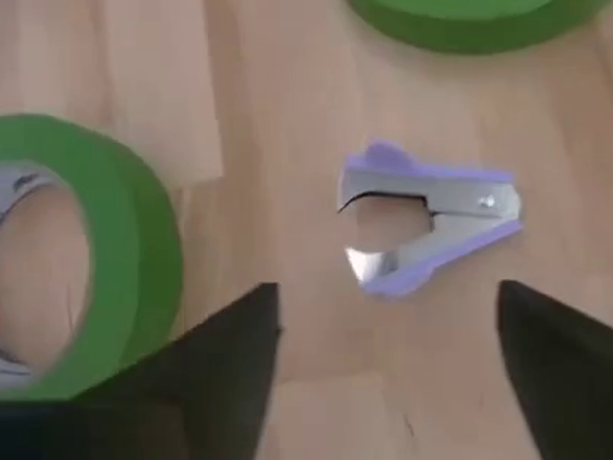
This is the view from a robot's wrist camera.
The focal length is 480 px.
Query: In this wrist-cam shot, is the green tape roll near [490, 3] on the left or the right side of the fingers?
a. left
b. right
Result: b. right
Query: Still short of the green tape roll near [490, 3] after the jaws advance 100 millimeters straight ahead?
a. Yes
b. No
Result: b. No
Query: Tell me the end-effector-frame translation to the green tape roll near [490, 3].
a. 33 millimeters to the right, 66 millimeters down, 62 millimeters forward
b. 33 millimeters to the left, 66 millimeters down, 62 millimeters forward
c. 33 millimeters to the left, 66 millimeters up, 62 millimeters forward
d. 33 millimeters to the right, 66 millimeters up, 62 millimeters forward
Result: d. 33 millimeters to the right, 66 millimeters up, 62 millimeters forward
